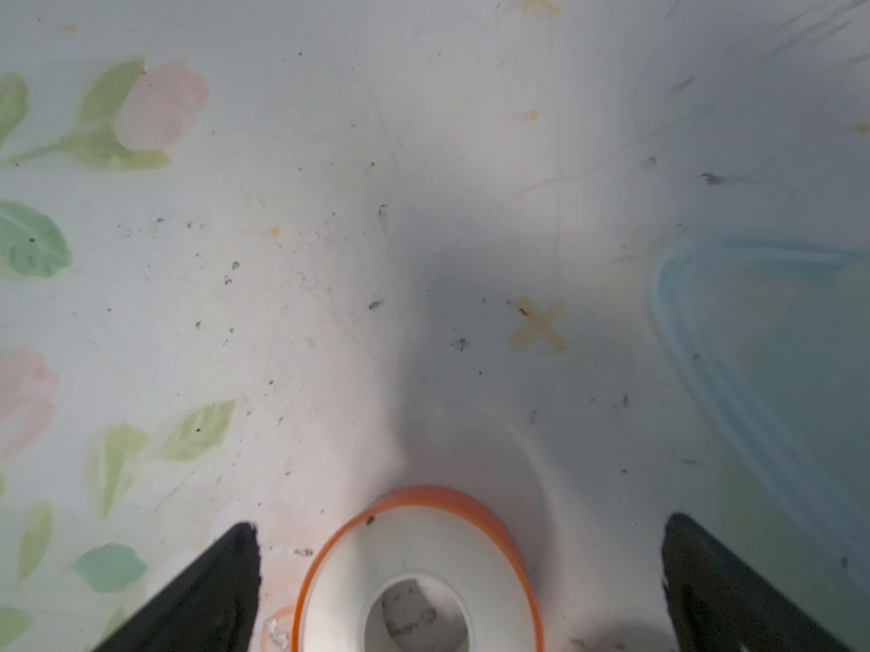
### Is the white-faced orange spool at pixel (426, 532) on the gripper's line, within 1 centimeter? Return a boolean.
False

